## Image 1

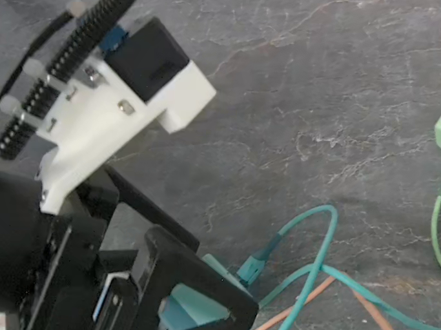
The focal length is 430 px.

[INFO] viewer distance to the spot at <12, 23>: 0.69 m
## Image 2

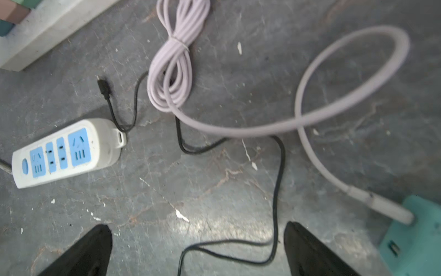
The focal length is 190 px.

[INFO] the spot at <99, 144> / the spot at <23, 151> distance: 0.16 m
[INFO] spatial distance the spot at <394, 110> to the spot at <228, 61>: 0.11 m
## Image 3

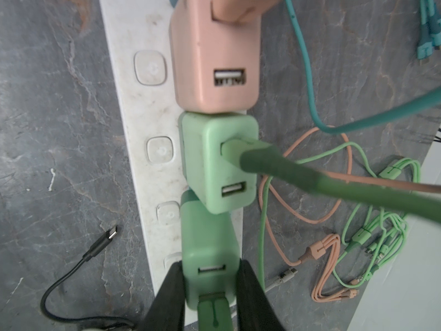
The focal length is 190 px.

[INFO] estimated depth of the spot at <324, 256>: 0.28 m
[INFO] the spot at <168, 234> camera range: 0.13 m
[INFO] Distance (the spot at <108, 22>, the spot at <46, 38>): 0.05 m
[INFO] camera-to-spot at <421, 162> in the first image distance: 0.29 m
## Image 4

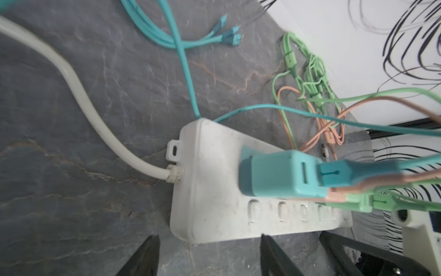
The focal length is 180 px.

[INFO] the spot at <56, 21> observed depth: 0.10 m
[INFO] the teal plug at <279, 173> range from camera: 0.11 m
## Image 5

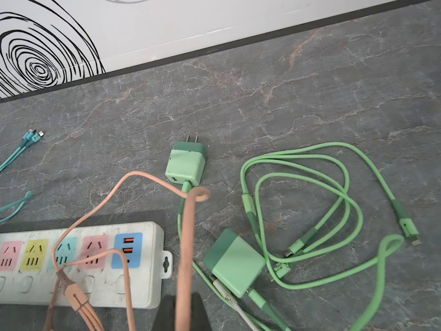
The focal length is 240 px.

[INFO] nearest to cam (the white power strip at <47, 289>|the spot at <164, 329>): The spot at <164, 329>
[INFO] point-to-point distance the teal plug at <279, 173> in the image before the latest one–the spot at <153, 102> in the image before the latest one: 0.10 m
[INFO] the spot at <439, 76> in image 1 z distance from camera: 0.32 m
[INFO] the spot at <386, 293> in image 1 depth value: 0.25 m
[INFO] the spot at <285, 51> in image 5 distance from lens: 0.37 m
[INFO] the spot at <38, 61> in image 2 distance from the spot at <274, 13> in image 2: 0.34 m
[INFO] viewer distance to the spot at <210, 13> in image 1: 0.51 m
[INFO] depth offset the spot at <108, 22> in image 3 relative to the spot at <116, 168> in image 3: -0.05 m
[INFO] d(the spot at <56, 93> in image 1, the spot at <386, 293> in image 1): 0.20 m
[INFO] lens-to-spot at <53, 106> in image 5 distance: 0.42 m
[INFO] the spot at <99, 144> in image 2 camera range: 0.17 m
